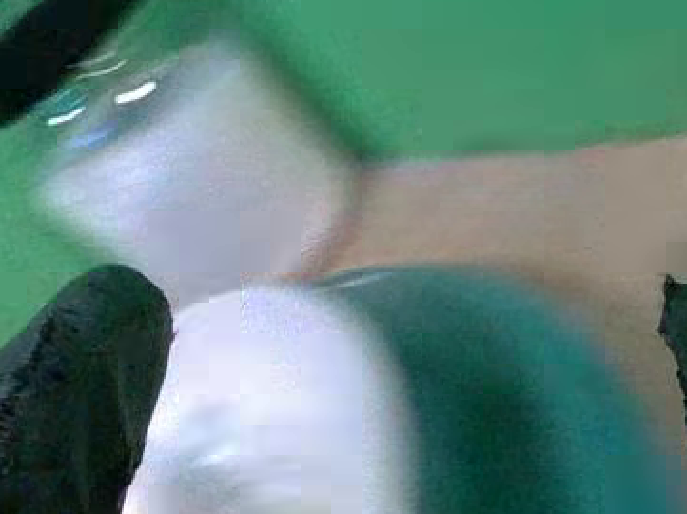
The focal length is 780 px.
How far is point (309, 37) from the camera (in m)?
0.310
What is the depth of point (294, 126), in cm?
33.0
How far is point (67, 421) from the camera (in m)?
0.072
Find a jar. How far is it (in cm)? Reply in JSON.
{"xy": [181, 157], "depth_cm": 29.5}
